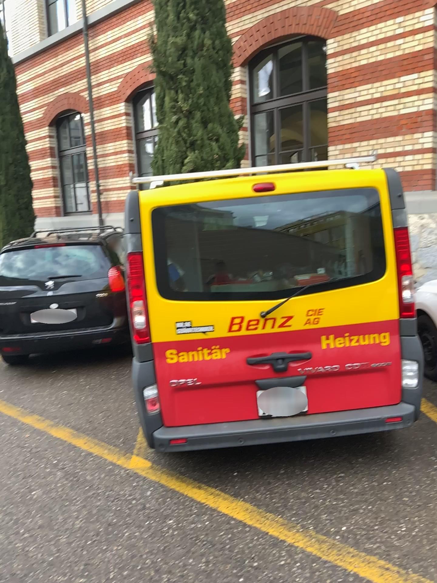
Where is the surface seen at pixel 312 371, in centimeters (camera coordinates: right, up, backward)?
(57, -52, -294)

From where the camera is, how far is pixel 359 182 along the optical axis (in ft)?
9.33

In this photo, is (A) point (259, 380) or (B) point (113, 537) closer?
(B) point (113, 537)

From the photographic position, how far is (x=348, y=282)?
2885 millimetres

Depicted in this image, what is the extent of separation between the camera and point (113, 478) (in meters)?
3.17

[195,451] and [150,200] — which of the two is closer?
[150,200]

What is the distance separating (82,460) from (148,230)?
5.77 ft

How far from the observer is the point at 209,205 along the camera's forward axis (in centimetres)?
293

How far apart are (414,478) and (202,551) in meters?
1.36

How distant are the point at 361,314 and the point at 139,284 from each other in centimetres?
136

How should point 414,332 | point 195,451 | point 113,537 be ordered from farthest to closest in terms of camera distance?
point 195,451, point 414,332, point 113,537

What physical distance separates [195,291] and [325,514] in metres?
1.43

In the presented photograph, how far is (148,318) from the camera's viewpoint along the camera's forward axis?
291 centimetres

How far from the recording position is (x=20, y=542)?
8.54 ft

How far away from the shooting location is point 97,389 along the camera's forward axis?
190 inches

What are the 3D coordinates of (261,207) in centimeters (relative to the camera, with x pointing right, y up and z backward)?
(26, 46, -288)

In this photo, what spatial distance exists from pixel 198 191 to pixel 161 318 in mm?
794

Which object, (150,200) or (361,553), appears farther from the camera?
(150,200)

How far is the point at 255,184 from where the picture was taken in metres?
2.88

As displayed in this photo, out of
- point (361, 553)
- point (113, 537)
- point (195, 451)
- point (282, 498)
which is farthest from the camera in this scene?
point (195, 451)

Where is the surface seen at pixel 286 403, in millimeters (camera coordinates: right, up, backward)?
(420, -716, -2941)

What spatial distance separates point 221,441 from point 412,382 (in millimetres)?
1265

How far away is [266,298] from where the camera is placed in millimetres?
2891
